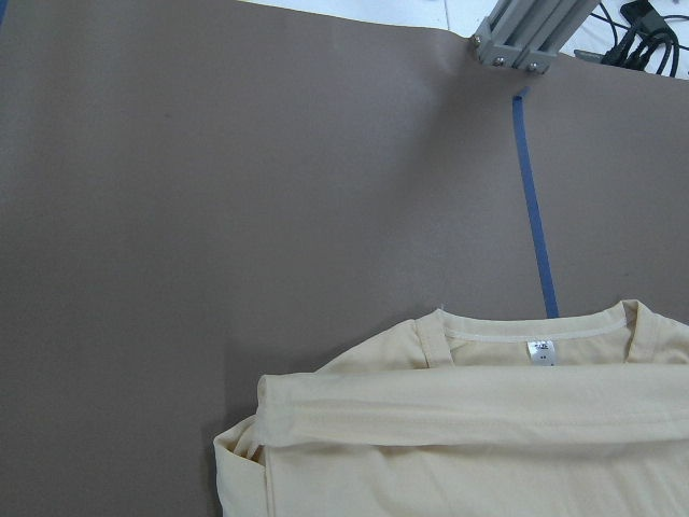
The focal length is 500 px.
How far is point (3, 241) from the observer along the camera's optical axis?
11.45 inches

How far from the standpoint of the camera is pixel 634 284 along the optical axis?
390 mm

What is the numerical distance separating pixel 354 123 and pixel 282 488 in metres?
0.26

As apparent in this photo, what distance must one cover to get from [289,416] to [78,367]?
0.394 ft

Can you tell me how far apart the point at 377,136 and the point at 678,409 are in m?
0.29

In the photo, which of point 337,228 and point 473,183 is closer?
point 337,228

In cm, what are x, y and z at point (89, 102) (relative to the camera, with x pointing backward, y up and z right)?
(-33.5, 10.6, -17.1)

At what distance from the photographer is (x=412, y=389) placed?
314 millimetres

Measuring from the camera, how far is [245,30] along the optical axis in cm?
38.7

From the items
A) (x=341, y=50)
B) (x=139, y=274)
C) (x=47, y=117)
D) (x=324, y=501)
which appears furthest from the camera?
(x=341, y=50)

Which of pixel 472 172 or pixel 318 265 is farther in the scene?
pixel 472 172

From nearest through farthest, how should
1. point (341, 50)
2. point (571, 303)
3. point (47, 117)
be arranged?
point (47, 117), point (571, 303), point (341, 50)

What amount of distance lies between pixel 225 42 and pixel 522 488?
1.222ft

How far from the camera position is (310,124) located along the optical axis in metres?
0.37

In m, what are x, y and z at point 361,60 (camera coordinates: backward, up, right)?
(-0.404, 0.162, 0.013)

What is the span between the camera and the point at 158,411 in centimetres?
27.9

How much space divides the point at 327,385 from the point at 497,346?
0.12 m

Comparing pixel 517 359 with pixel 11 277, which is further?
pixel 517 359

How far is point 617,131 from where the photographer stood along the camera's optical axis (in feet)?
1.46

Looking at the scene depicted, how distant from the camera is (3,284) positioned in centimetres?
28.3

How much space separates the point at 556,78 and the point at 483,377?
28.8cm

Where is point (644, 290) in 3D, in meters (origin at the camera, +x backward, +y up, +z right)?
(-0.390, -0.022, 0.234)

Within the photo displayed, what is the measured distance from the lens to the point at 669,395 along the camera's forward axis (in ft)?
1.17
